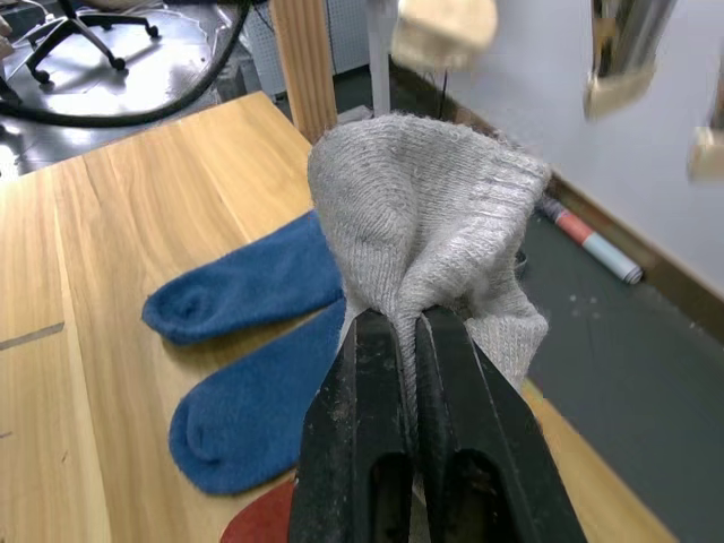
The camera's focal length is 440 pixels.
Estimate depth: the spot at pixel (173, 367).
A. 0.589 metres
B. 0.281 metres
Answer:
B.
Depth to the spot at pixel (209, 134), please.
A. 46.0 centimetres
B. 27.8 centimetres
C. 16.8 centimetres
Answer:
A.
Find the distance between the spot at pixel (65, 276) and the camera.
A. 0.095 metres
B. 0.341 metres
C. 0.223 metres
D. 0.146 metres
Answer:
B.
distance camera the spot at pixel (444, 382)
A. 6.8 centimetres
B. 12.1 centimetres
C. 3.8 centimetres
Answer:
A.
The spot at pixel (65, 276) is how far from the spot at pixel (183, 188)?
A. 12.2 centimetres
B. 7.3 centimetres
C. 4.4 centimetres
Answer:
A.
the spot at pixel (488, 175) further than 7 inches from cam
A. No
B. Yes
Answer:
A.
